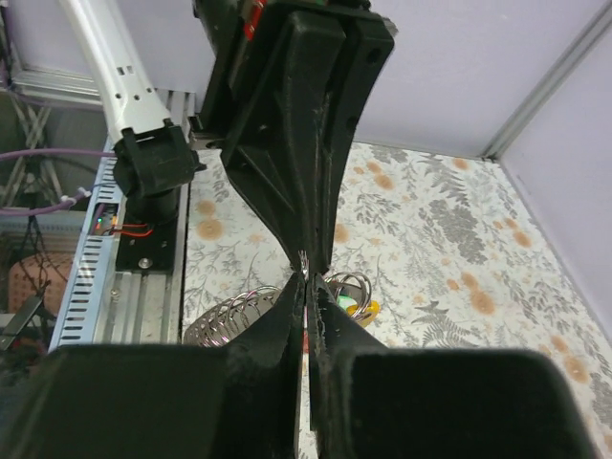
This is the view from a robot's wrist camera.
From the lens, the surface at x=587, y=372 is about 59cm away.
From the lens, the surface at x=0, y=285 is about 44cm away.
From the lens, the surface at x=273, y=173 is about 20cm away.
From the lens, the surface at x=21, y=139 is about 57cm away.
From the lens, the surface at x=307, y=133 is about 17cm away.
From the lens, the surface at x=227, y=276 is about 51cm away.
